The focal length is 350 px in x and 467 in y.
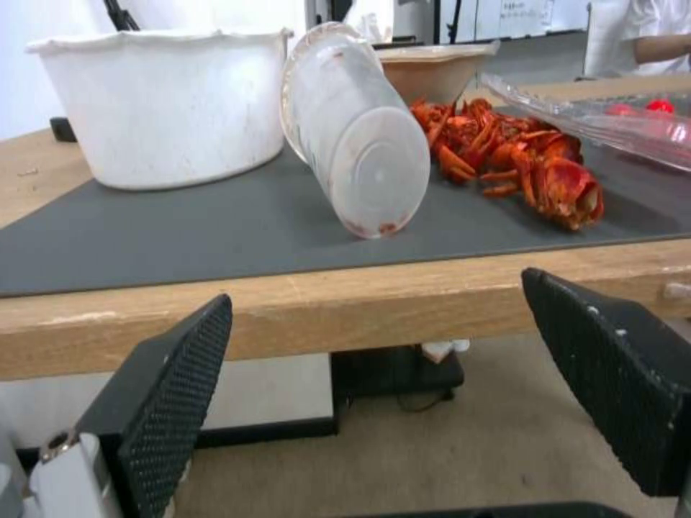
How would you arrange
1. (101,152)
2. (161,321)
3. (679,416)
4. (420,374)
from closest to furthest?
(679,416)
(161,321)
(101,152)
(420,374)

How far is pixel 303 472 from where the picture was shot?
977mm

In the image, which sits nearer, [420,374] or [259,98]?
[259,98]

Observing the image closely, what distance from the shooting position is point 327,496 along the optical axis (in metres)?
0.925

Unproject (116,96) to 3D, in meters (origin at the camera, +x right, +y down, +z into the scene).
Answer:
(-0.172, -0.093, 0.259)

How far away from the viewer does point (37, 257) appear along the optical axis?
0.209 metres

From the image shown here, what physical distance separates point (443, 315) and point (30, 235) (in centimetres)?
27.3

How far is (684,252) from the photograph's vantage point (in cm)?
16.6

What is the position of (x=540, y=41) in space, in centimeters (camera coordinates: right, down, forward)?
(137.6, -116.4, 243.0)

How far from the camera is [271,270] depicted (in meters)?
0.179

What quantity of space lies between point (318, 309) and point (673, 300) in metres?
0.166

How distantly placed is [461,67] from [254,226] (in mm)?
300

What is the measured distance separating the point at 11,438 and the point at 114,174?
43.08 inches

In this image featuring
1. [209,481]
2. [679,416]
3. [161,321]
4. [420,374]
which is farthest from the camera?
[420,374]

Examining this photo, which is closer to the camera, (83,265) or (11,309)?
(11,309)

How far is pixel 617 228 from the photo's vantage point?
0.186 meters

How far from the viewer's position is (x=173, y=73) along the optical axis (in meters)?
0.256

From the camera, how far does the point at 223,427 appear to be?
3.473ft

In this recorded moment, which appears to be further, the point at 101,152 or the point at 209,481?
the point at 209,481

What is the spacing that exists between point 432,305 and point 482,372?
1195mm

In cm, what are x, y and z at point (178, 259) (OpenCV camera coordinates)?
(-9.4, -0.1, 19.6)

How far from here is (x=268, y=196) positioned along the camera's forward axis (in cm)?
26.9

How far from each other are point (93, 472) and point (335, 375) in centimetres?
111.7
